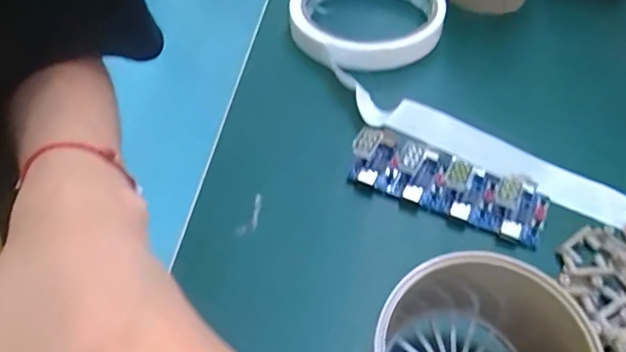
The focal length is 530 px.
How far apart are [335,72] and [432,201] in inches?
3.86

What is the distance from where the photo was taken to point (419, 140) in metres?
0.246

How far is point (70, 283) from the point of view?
0.149 meters

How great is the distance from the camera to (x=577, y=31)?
0.317 m

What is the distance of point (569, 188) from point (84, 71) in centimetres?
26.0

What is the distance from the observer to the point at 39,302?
14.9 cm

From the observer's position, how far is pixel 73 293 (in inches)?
5.77

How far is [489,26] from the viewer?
0.333m

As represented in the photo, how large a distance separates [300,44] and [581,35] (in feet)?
0.542

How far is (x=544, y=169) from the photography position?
0.240m

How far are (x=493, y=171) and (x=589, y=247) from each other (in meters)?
0.049

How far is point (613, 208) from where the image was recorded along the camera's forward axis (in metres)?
0.234

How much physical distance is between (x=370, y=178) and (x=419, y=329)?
0.256 ft

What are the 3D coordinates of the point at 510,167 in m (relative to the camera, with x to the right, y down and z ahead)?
(0.088, -0.004, 0.242)

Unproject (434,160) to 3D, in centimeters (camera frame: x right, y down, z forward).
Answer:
(5.7, -0.7, 25.1)

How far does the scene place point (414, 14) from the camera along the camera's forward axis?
1.107 feet

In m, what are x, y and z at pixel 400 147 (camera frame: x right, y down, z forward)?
(0.041, -0.014, 0.252)

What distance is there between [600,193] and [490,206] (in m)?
0.049
